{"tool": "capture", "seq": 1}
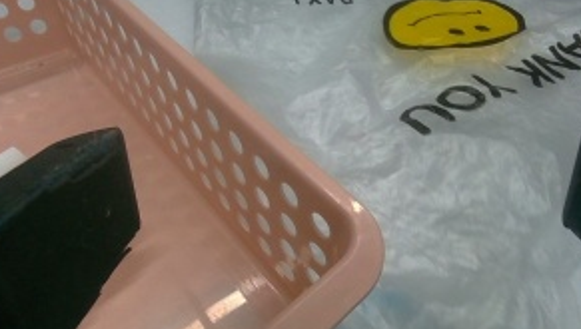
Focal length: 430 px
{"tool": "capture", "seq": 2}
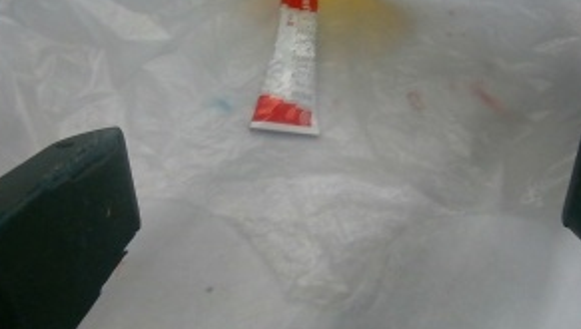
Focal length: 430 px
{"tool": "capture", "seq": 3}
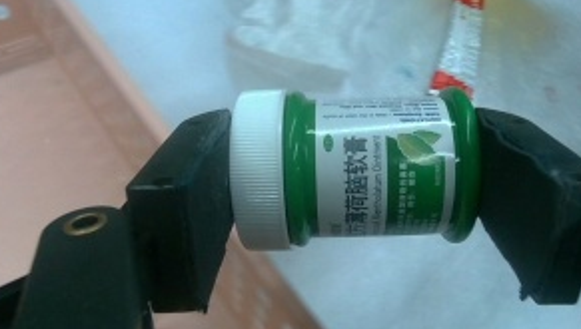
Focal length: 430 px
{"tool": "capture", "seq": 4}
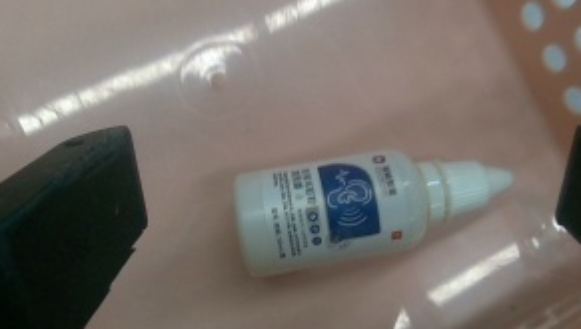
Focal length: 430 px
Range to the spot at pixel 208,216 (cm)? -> 14.6 cm
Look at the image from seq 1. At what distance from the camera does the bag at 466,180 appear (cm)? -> 22.7 cm
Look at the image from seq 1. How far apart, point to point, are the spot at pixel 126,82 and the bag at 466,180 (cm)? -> 18.8 cm
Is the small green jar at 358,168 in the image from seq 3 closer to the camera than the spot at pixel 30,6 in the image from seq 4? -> yes
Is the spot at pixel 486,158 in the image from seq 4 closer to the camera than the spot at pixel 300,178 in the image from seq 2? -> yes
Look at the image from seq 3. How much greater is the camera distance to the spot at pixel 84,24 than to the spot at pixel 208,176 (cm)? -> 10.3 cm
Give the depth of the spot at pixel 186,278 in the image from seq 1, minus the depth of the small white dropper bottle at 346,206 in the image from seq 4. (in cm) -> 7.7 cm
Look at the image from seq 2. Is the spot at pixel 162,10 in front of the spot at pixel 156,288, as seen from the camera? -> no
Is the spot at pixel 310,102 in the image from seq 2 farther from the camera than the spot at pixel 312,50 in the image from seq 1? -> no
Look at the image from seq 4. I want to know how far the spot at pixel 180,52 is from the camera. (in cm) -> 15.0 cm
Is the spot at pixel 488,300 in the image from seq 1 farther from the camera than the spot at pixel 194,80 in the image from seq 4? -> yes
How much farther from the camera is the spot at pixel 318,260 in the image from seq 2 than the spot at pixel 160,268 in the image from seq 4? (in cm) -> 3.2 cm
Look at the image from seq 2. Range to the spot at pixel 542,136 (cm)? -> 22.9 cm
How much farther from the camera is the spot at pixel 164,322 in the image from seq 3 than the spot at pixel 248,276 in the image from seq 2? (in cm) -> 2.7 cm
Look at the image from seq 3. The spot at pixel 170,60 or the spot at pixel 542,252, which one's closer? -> the spot at pixel 542,252
